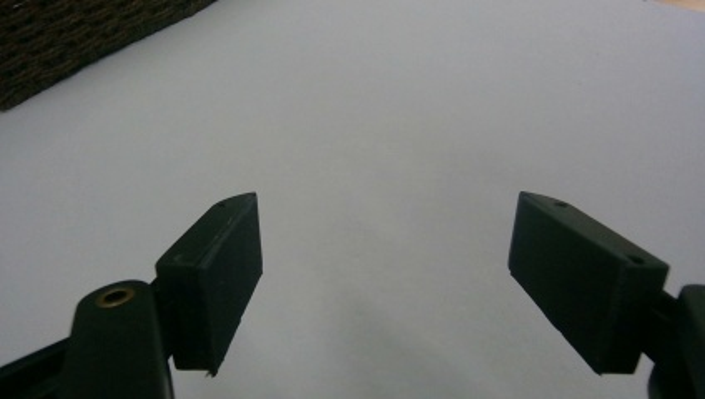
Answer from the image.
Query: Which is closer to the camera if you compare point (88, 92) and point (438, 273)?
Result: Point (438, 273).
Query: Of point (311, 70) and point (323, 306), which lies nearer to the camera?
Result: Point (323, 306).
Query: What's the depth of the basket near (67, 42) in this frame (cm)?
Result: About 30.9 centimetres.
Query: Is it point (617, 67) or point (152, 268) that's farther from the camera?
Result: Point (617, 67).
